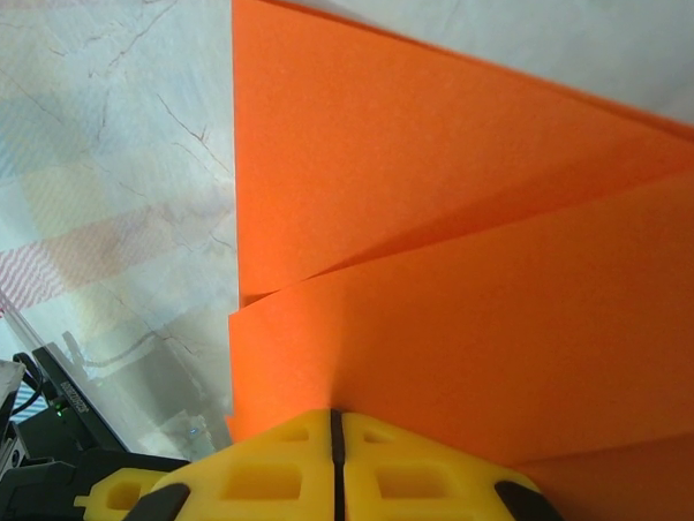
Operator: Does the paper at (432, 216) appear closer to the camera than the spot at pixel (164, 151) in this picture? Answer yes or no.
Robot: yes
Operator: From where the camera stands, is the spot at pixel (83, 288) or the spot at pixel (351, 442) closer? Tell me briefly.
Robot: The spot at pixel (351, 442) is in front.
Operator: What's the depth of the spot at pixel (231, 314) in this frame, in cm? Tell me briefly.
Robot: It's about 10.7cm away.
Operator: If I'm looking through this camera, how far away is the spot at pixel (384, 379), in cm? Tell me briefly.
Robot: The camera is 7.7cm from the spot at pixel (384, 379).
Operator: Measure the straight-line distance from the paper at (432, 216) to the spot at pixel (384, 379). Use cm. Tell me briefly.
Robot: Looks like 3.3cm.
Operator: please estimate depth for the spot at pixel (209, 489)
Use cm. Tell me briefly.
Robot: It's roughly 6.0cm from the lens.
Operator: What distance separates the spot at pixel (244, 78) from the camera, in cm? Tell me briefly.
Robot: 7.2cm from the camera.
